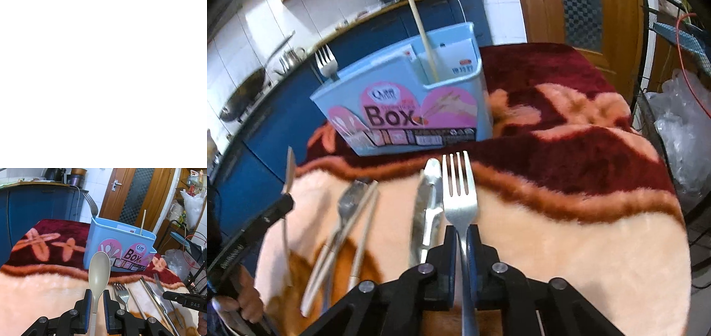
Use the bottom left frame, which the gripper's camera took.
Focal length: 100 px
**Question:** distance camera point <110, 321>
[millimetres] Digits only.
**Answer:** 66

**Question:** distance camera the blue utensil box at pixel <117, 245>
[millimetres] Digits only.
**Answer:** 205

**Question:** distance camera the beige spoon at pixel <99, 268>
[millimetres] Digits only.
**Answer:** 131

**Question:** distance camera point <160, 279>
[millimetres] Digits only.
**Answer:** 273

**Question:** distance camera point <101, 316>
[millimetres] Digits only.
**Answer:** 140

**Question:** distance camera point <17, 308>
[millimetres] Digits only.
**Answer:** 96

